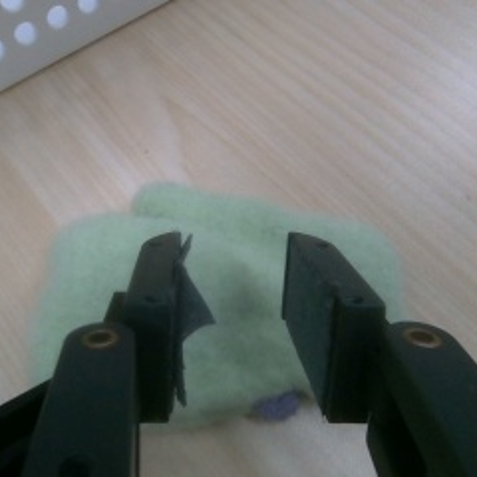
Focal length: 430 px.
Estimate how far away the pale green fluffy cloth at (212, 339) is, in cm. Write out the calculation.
Real size ~ 8.1 cm
Opposite edges: (195, 423), (242, 199)
Size in the image = sqrt((242 - 195)**2 + (423 - 199)**2) = 229 px
Distance = focal length * real size / size in the image = 430 * 8.1 / 229 = 15.2 cm
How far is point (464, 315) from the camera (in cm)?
15.0
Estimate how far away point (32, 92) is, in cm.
19.1
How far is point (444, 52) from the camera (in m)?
0.203
